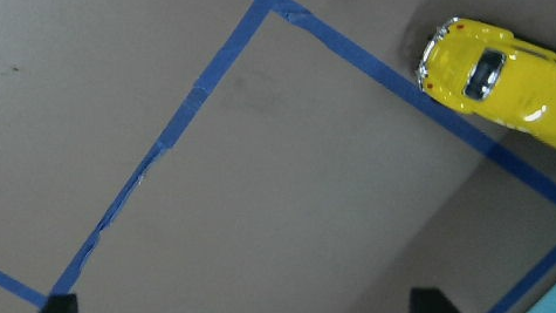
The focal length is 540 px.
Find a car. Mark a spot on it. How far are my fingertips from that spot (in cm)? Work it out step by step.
Where the fingertips would meet: pixel (240, 303), depth ≈ 16.0 cm
Car: pixel (491, 74), depth ≈ 26.8 cm
Ahead = object depth - fingertip depth = 26.8 - 16.0 = 10.8 cm
Right of the fingertips ≈ 13.2 cm
Down from the fingertips ≈ -7.4 cm
Straight-line distance = √(ahead² + right² + down²) = √(10.8² + 13.2² + (-7.4)²) = 18.6 cm
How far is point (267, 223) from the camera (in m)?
0.334
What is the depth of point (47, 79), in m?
0.308
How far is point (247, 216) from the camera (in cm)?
33.2
